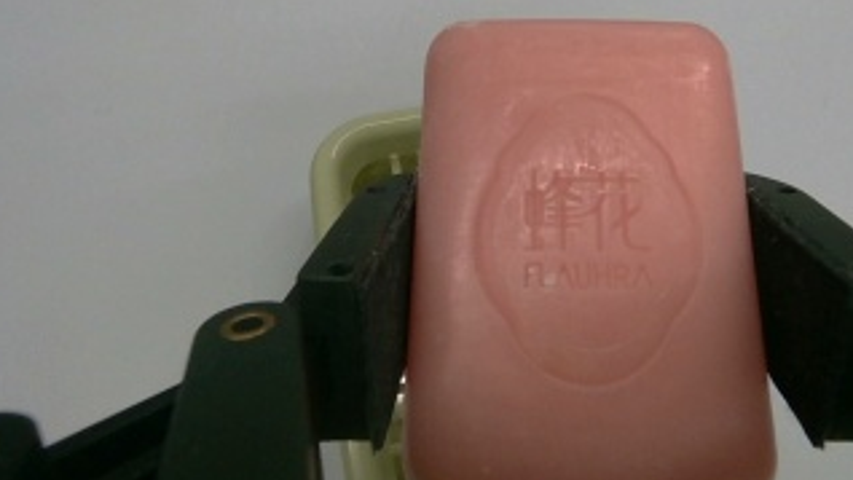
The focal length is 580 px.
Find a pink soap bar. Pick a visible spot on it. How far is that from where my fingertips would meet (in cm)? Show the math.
Where the fingertips would meet: at (562, 221), depth ≈ 11.4 cm
Pink soap bar: at (588, 395), depth ≈ 7.2 cm
Ahead = object depth - fingertip depth = 7.2 - 11.4 = -4.2 cm
Right of the fingertips ≈ 0.0 cm
Down from the fingertips ≈ 1.9 cm
Distance = √(ahead² + right² + down²) = √((-4.2)² + 0.0² + 1.9²) = 4.6 cm
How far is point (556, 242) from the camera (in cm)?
7.7
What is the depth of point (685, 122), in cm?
8.4
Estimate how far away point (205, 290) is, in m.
0.184
